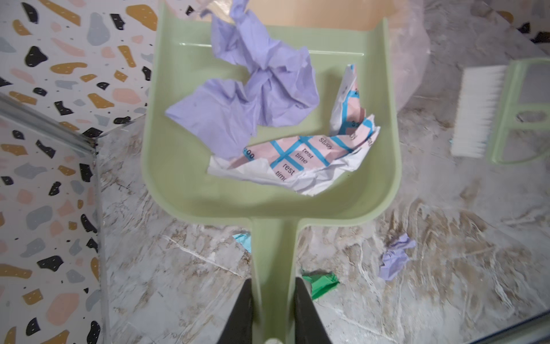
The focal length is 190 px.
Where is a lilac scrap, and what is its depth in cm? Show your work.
Location: (394, 258)
Edge pixels: (380, 277), (409, 238)
Span in pixels = √((409 - 380)² + (277 - 238)²) = 49 px
Physical span ≈ 8.6 cm
Depth = focal length · physical span / span in pixels = 190 · 8.6 / 49 = 33.3 cm
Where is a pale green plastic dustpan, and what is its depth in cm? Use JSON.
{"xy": [184, 196], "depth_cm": 10.1}
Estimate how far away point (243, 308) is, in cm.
7.0
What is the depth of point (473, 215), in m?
0.362
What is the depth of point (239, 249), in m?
0.415
